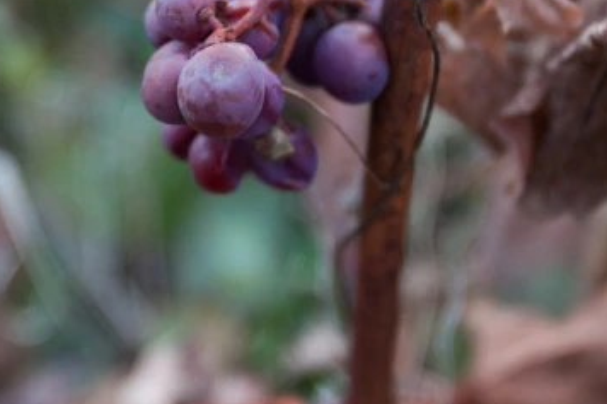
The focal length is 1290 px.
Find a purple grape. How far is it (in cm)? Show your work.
Pixel: (222, 89)
Opposite edges: (207, 135), (239, 43)
Apparent span = √((239 − 207)² + (135 − 43)²) = 97 px
Real span ≈ 1.4 cm
Distance from the camera = focal length × real span / apparent span = 1290 × 1.4 / 97 = 18.6 cm
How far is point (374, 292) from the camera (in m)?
0.23
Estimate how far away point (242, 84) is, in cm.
18.1
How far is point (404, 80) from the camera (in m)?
0.20
